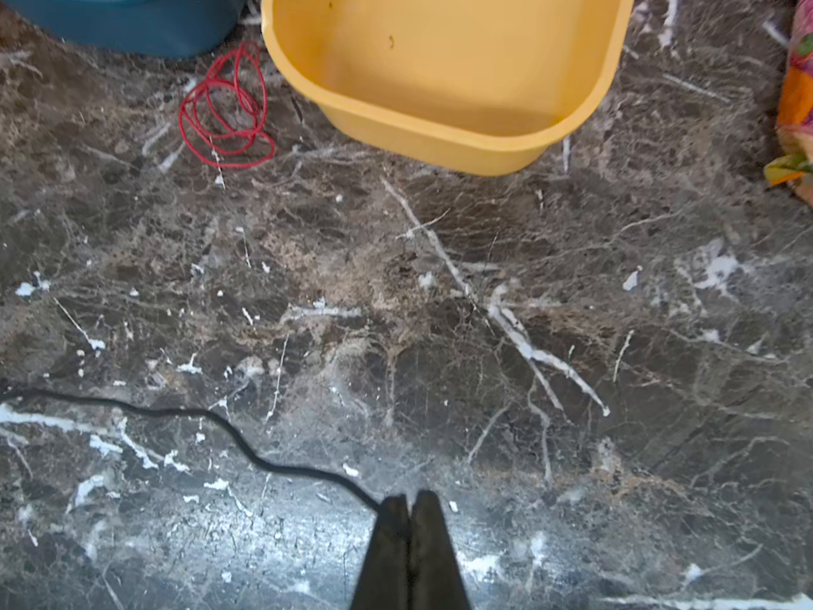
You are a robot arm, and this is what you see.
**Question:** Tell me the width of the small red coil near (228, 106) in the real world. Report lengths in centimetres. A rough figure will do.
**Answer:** 6 centimetres

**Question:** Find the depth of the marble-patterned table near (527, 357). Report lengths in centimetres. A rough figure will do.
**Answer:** 23 centimetres

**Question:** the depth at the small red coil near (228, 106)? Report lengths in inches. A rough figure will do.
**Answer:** 10 inches

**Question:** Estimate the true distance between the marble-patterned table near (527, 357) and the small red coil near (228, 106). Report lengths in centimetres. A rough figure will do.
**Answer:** 23 centimetres

